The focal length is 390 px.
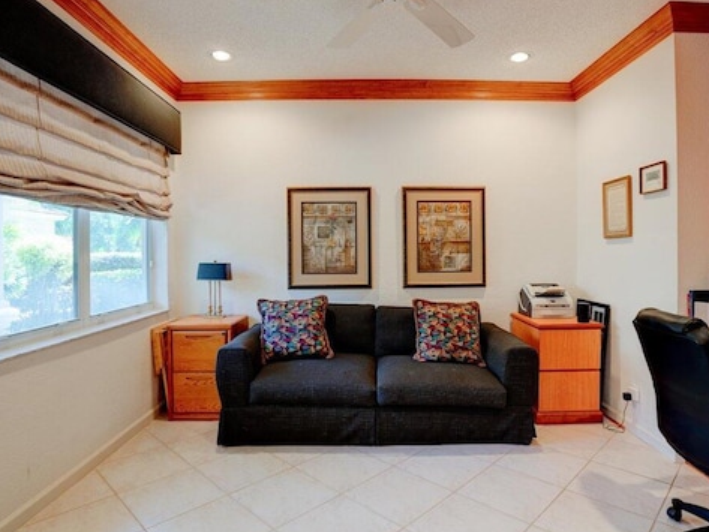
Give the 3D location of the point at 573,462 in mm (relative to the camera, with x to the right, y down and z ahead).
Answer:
(1335, 1184, 2401)

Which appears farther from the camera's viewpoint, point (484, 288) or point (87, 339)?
point (484, 288)

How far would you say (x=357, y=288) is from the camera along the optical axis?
3485mm

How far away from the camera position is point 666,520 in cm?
187

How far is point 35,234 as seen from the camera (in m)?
2.20

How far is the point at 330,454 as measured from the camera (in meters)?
2.56

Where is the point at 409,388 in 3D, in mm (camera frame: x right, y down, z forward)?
(367, 786, 2579)

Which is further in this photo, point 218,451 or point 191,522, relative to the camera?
point 218,451

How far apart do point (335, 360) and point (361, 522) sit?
119 centimetres

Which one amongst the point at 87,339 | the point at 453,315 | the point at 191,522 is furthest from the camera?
the point at 453,315

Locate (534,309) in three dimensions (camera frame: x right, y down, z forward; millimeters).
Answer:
(1438, 338, 3093)

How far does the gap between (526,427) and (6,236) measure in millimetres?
3135

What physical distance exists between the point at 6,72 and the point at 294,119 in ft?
6.40

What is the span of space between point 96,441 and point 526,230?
3.50 m

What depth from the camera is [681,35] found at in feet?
7.34

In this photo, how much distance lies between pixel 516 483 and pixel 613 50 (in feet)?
9.74

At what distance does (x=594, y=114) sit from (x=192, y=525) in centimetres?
384

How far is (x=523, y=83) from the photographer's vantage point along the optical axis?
3285mm

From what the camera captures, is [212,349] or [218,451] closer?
[218,451]

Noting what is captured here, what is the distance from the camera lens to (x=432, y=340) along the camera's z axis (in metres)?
2.98

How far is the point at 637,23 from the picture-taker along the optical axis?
94.3 inches

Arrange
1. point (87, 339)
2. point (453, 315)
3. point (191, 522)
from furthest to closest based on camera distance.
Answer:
point (453, 315), point (87, 339), point (191, 522)

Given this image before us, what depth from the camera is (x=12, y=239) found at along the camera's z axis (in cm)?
206
